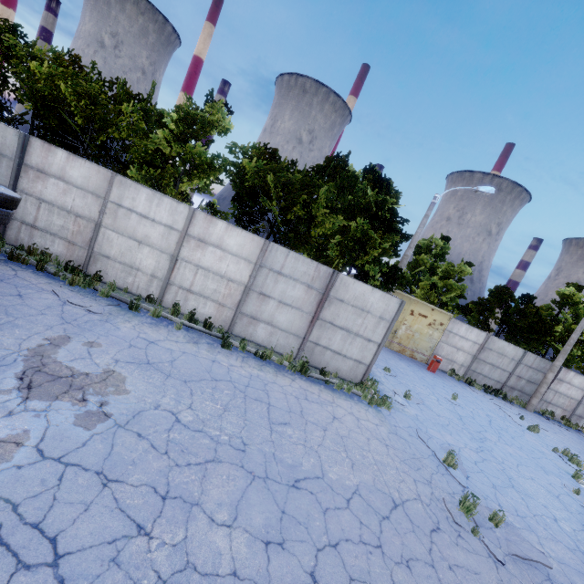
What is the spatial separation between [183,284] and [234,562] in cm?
834

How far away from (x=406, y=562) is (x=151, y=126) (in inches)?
641

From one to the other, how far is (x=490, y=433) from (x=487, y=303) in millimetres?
13723

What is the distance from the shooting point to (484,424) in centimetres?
1355

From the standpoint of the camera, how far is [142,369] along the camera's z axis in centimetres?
680

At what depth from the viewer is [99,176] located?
32.1 feet

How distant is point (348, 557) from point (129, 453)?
3.81 m

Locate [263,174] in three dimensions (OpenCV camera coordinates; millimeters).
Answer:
(-1303, -5314, 13234)

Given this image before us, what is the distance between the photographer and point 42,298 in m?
7.81

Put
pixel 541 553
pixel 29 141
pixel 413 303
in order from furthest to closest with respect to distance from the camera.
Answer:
1. pixel 413 303
2. pixel 29 141
3. pixel 541 553

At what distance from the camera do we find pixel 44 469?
391 cm

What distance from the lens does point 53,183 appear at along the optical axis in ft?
32.1

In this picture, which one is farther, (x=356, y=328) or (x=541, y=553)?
(x=356, y=328)

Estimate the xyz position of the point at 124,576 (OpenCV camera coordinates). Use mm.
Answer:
(-1858, 3154, 3240)

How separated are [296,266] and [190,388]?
563cm

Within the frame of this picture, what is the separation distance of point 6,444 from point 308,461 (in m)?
5.05

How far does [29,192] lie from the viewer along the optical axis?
980 centimetres

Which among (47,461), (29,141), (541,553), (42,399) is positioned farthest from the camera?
(29,141)

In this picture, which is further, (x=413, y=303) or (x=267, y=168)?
(x=413, y=303)

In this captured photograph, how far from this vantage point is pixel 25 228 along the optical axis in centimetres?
1002

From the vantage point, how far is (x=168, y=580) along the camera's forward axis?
3363mm

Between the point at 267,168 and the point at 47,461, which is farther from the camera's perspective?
the point at 267,168

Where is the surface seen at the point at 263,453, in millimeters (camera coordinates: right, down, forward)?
(-581, 3253, 5898)
